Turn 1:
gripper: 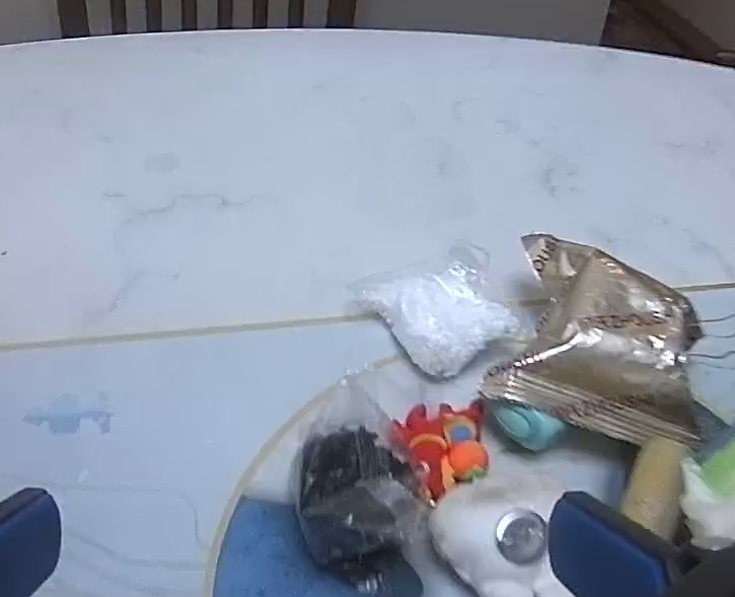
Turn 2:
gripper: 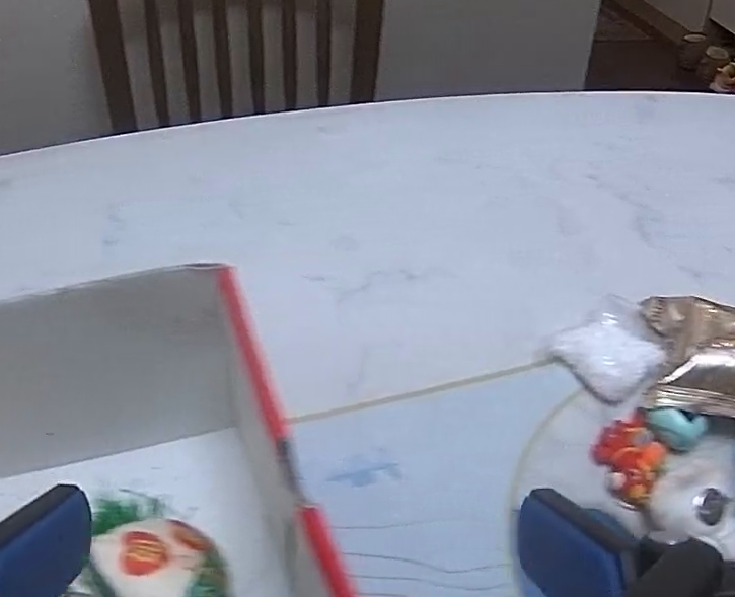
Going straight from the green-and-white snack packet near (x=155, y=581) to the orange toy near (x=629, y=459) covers 239 mm.
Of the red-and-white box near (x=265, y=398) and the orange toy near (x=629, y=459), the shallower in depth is the red-and-white box.
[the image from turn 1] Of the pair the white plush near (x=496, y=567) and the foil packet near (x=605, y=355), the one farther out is the foil packet.
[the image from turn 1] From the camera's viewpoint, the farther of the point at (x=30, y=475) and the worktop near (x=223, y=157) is the worktop near (x=223, y=157).
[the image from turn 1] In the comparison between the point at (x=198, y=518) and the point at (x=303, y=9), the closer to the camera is the point at (x=198, y=518).
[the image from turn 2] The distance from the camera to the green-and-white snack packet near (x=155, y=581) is 250 mm.
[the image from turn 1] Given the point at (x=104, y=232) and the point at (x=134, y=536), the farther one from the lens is the point at (x=104, y=232).
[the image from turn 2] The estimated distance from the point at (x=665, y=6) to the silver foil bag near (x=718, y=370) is 2806 mm.
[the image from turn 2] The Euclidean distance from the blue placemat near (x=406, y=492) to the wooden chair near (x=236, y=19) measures 946 mm.
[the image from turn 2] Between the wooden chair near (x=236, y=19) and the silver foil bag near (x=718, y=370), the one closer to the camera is the silver foil bag.
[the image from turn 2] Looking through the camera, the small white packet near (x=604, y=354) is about 408 mm away.
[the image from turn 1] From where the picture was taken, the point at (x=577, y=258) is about 316 mm away.
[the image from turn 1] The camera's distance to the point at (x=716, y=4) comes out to 2469 mm.
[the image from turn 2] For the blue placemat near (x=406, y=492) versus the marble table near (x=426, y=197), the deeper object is the marble table.
